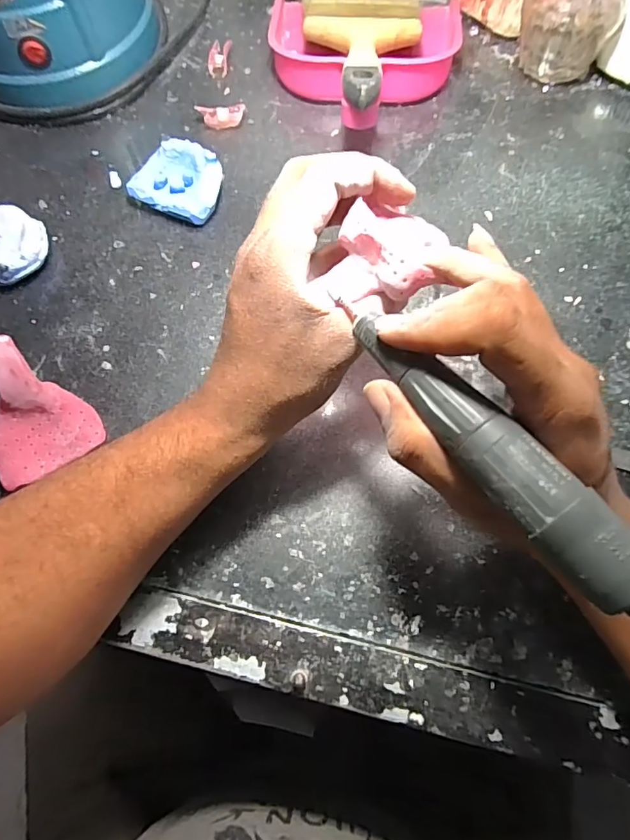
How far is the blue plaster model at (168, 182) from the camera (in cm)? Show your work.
Endpoints: (132, 176), (213, 212)
Real size ≈ 6.7 cm
Size in the image = sqrt((213 - 132)^2 + (212 - 176)^2) = 89 px
Focal length ≈ 490 px
Depth = focal length * real size / size in the image = 490 * 6.7 / 89 = 36.9 cm
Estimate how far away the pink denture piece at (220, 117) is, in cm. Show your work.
Endpoints: (196, 112), (246, 109)
Real size ≈ 4.1 cm
Size in the image = sqrt((246 - 196)^2 + (112 - 109)^2) = 50 px
Depth = focal length * real size / size in the image = 490 * 4.1 / 50 = 40.2 cm
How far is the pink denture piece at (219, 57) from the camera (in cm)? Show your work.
Endpoints: (227, 40), (221, 78)
Real size ≈ 3.4 cm
Size in the image = sqrt((227 - 221)^2 + (78 - 40)^2) = 38 px
Depth = focal length * real size / size in the image = 490 * 3.4 / 38 = 43.8 cm
